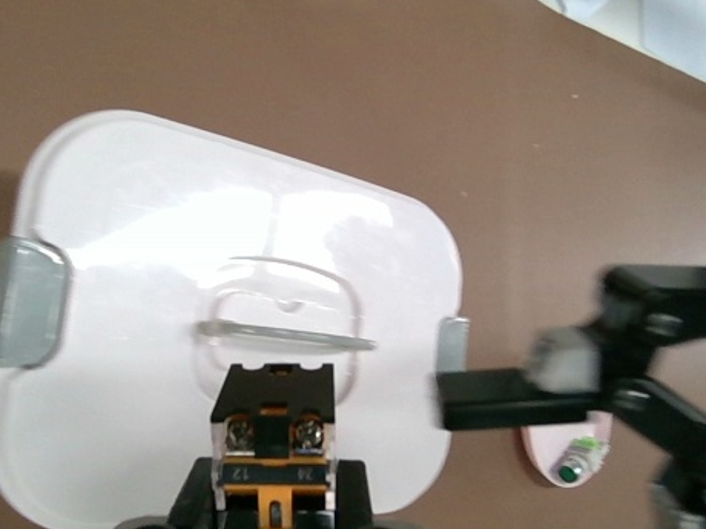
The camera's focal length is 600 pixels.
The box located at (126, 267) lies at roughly 31.9 cm from the camera.
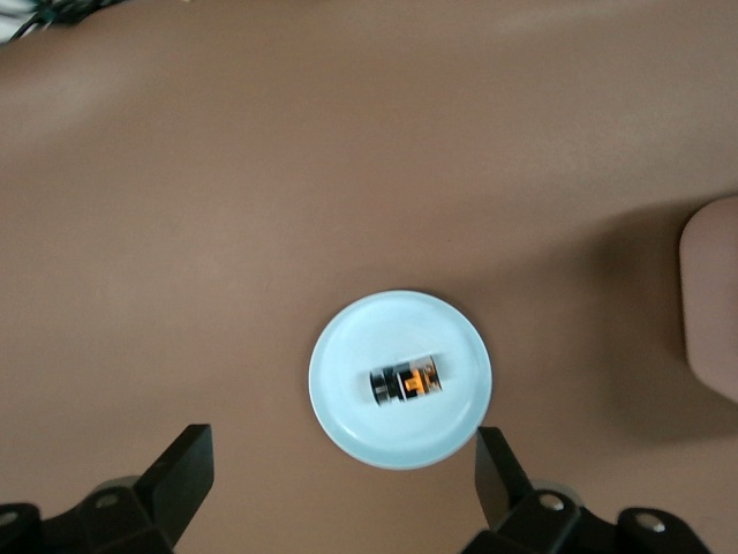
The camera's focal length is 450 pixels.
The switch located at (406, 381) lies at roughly 43.9 cm from the camera.
